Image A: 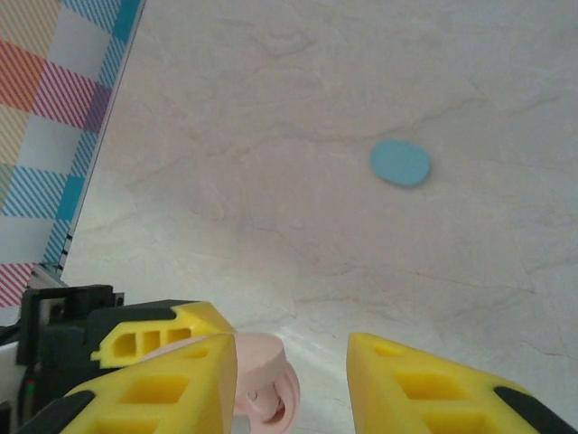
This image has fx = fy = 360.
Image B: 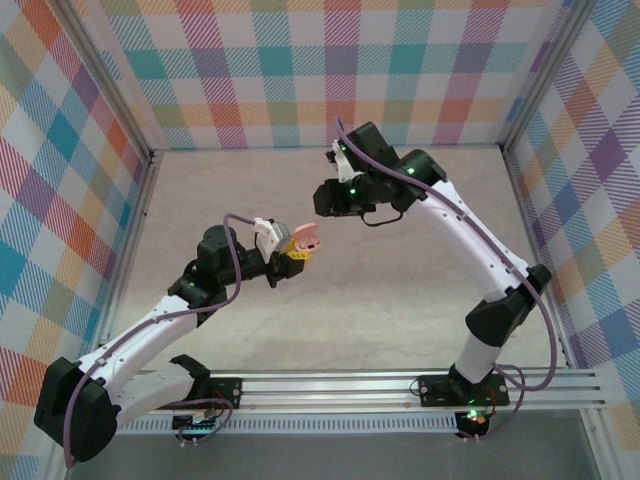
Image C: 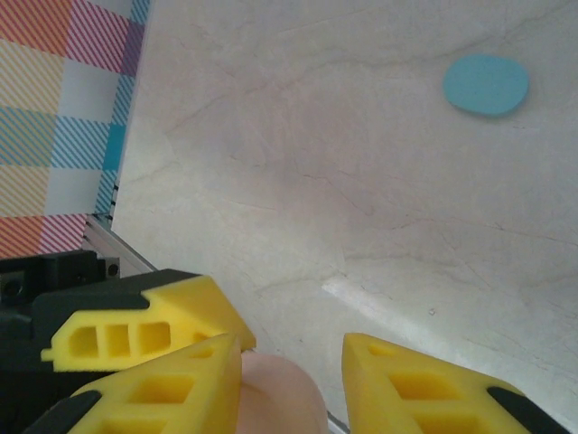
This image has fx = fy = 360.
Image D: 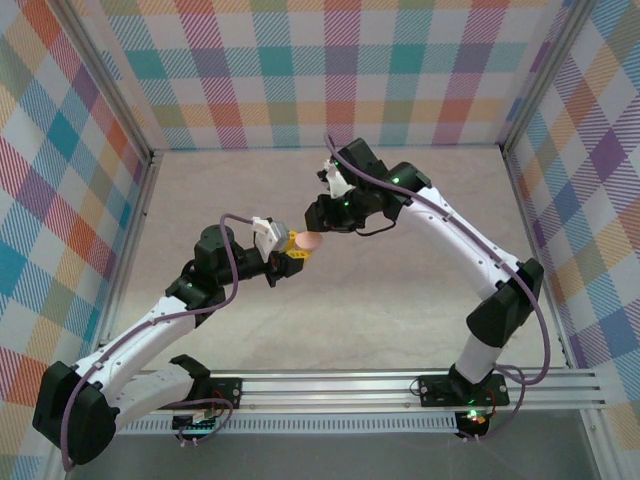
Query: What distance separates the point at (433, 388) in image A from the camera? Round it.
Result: I'd estimate 3 inches.
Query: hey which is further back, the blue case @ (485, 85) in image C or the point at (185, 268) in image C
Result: My answer is the point at (185, 268) in image C.
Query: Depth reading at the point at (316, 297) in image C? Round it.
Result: 15 inches.
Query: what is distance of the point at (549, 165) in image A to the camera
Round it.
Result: Looks like 12 inches.
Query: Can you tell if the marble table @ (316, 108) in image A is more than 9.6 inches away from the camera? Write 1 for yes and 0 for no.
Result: 1
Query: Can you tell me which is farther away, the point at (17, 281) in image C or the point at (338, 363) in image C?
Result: The point at (338, 363) in image C lies farther out.
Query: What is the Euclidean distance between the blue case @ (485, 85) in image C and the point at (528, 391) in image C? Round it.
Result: roughly 10 inches
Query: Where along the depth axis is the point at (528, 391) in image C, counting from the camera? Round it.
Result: Its depth is about 11 inches.
